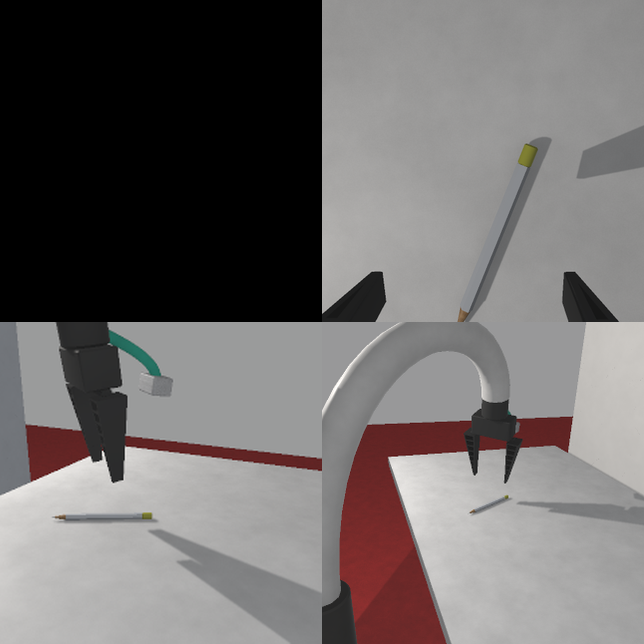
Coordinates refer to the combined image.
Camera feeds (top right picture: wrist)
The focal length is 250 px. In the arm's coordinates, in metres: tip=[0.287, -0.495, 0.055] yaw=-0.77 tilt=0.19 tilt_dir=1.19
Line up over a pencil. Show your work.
Pencil: at (497, 231)
Where the gripper would land: (489, 227)
Offset right in the image ≈ 0.006 m
Offset up in the image ≈ 0.001 m
Image right, in the arm's axes = (cos(yaw), sin(yaw)) = (cos(-0.77), sin(-0.77)) = (0.718, -0.696)
Image up, in the arm's axes = (-sin(yaw), cos(yaw)) = (0.696, 0.718)
Move = offset right × image right + offset up × image up = 0.006 × (0.718, -0.696) + 0.001 × (0.696, 0.718) = (0.005, -0.003) m
Goal = tip + move = (0.287, -0.495) + (0.005, -0.003) = (0.292, -0.498) m
Length of the move = √(0.005² + (-0.003)²) = 0.006 m
Lined up to begin with (within 0.02 m)? 0.006 < 0.02, so yes
